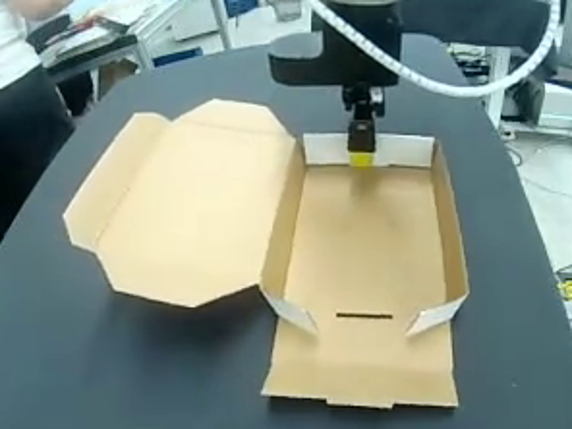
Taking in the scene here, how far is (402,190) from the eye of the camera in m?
0.411

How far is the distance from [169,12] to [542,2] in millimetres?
1332

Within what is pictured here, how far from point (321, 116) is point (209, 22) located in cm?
333.6

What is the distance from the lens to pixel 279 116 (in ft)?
1.854

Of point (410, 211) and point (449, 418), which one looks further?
point (410, 211)

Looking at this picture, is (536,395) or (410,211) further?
(410,211)

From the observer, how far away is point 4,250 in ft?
1.664

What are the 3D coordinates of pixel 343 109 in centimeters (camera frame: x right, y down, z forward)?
(7.6, -14.9, 55.2)

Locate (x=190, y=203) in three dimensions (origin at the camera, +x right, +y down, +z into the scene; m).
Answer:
(-0.088, -0.012, 0.372)

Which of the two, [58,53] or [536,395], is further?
[58,53]

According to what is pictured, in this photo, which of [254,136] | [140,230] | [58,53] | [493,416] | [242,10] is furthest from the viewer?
[242,10]

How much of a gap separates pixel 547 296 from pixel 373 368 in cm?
16.9

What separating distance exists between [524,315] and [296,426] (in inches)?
8.09

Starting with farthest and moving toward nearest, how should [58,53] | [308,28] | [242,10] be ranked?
[242,10] > [308,28] > [58,53]

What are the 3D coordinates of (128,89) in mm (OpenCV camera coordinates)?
(-330, -279, 798)

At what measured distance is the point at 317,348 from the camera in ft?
0.997

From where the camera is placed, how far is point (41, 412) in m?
0.305

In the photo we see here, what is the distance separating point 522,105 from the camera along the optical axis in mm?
1552

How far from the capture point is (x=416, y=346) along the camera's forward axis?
0.944 ft

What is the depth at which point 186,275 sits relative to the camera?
318 millimetres

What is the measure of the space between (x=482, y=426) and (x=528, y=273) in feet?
0.493

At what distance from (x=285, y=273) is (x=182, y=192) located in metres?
0.125

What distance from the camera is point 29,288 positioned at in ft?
1.414
